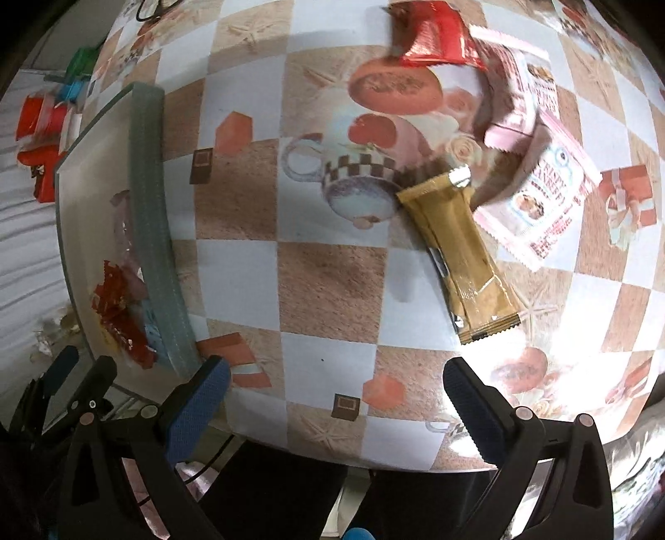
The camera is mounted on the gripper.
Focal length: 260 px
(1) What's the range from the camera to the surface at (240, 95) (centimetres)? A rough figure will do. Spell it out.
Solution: twelve centimetres
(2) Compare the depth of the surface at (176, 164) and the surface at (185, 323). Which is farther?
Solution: the surface at (185, 323)
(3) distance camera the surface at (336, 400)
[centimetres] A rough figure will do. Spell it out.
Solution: seventeen centimetres
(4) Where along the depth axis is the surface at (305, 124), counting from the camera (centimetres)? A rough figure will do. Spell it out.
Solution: twelve centimetres
